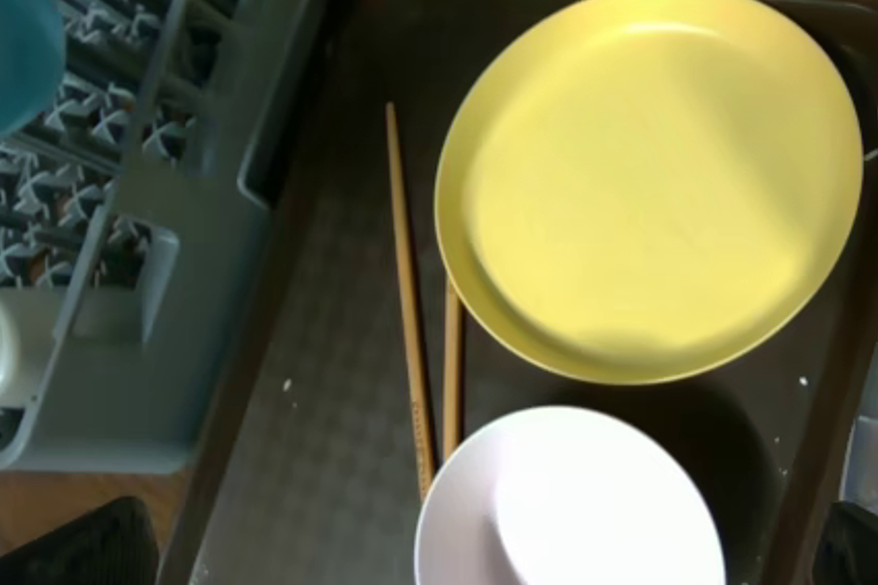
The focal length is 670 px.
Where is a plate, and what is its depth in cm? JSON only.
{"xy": [650, 171], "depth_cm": 31.0}
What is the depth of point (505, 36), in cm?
35.6
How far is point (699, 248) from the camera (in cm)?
29.5
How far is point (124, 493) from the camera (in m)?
0.403
